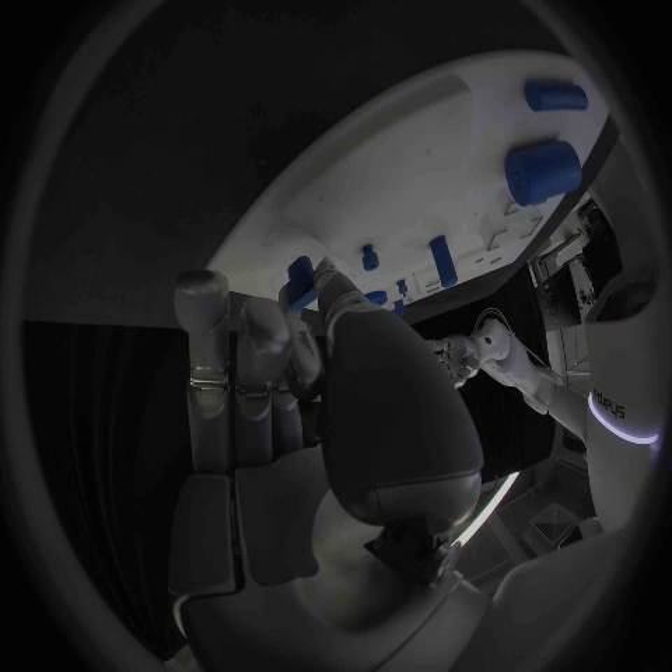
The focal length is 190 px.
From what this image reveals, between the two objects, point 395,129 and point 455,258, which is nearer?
point 395,129

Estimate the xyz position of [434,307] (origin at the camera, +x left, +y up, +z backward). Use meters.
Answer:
(-0.320, 0.068, -0.528)

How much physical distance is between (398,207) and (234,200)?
0.352 ft

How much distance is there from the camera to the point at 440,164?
0.259ft

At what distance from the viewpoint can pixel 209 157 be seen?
2.73 inches

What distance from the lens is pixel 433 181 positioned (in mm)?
90

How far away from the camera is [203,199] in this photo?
90 millimetres

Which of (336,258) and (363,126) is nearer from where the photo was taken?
(363,126)

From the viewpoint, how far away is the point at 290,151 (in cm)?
8.3

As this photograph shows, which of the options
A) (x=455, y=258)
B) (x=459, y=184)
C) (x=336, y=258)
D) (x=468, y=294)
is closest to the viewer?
(x=459, y=184)

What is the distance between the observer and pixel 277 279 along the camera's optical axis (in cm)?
18.9

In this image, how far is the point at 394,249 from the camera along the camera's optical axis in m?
0.159

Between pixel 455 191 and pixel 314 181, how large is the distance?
9.7cm

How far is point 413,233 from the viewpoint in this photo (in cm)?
13.9

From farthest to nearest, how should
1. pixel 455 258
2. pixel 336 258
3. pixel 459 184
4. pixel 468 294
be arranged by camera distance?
pixel 468 294 > pixel 455 258 > pixel 336 258 > pixel 459 184

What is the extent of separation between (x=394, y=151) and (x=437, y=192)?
0.048 metres

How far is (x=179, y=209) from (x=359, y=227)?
123 mm

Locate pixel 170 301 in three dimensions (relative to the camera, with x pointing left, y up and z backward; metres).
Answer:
(0.186, 0.030, -0.168)

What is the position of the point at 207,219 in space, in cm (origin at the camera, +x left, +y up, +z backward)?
(8.5, 6.4, -10.4)

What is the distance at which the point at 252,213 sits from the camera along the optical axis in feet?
0.350

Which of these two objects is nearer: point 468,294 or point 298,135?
point 298,135

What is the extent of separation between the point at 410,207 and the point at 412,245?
0.050 m

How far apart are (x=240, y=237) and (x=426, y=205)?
0.441ft
